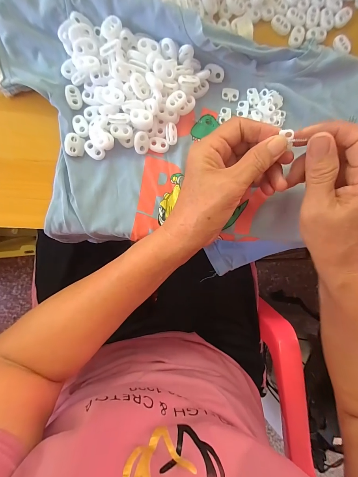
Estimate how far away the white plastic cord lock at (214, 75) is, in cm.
24.5
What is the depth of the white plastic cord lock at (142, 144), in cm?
24.4
